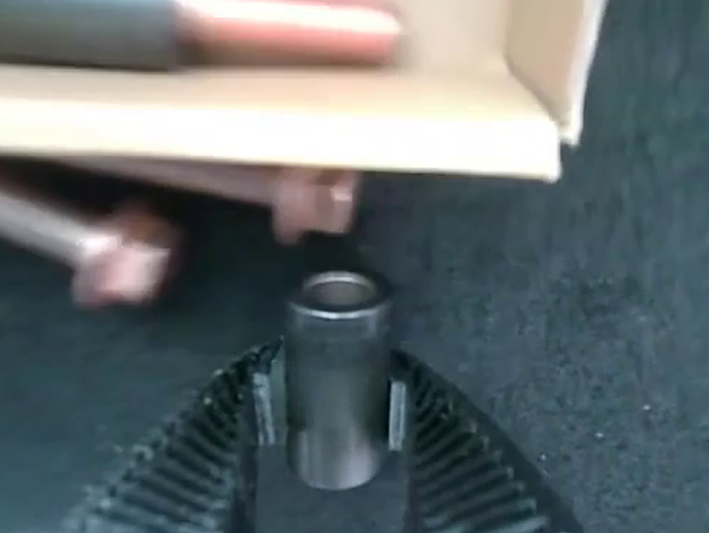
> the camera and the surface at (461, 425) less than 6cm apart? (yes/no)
No.
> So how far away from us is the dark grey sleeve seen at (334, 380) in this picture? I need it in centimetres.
Its depth is about 11.4cm.
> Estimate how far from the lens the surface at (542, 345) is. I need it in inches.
The camera is 5.7in from the surface at (542, 345).
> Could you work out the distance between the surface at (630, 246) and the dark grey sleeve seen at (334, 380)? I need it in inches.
Approximately 2.6in.
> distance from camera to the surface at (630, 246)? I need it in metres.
0.134m, roughly.
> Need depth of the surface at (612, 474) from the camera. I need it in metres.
Maybe 0.152m.
